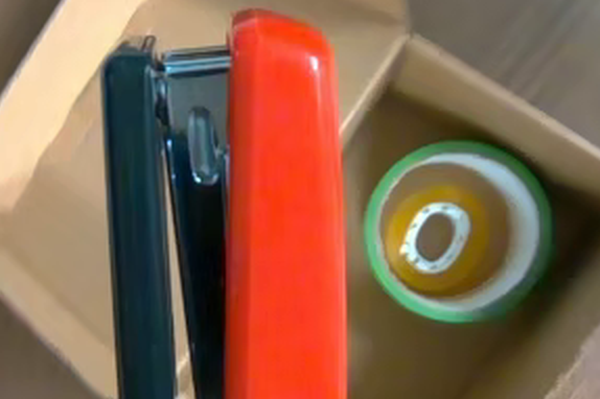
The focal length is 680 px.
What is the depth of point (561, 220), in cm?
36.0
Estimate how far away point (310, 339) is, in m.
0.079
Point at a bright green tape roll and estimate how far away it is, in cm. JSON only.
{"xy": [473, 155], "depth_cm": 33.9}
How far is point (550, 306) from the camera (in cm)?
34.6
